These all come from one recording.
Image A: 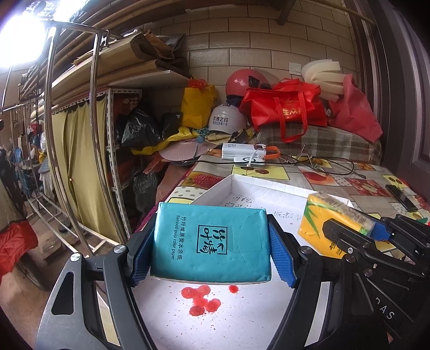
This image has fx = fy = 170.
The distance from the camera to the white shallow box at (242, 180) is 13 inches.
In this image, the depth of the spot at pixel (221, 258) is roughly 3 inches.
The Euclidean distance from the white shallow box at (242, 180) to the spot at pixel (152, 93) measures 41 inches.
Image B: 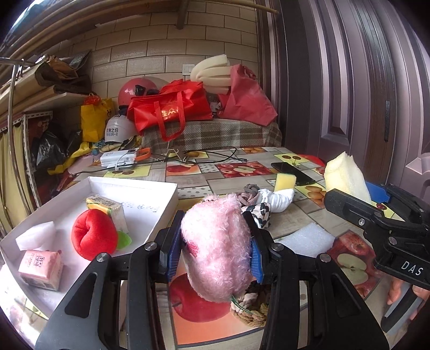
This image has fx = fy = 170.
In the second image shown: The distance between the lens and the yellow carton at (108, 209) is 8 inches.
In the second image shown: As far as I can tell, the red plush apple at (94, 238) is 6 inches from the camera.
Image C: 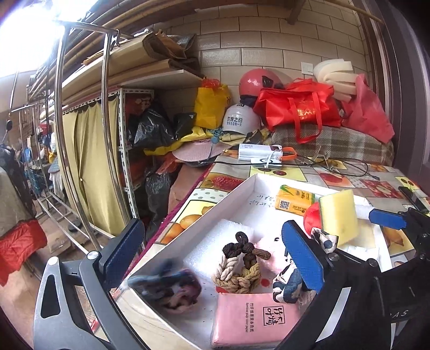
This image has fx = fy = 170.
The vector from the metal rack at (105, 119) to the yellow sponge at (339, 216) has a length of 31 inches.
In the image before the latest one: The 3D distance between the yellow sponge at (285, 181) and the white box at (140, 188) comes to 12 inches.
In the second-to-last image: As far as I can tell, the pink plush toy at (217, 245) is 3 inches from the camera.
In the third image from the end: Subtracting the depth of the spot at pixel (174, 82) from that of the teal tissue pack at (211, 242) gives -30 inches.
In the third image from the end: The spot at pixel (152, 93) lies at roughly 41 inches from the camera.
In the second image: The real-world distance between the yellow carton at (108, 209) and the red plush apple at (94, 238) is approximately 2 inches.
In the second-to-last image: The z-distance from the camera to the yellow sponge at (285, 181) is 12 inches.
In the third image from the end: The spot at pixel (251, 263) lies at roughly 3 inches from the camera.
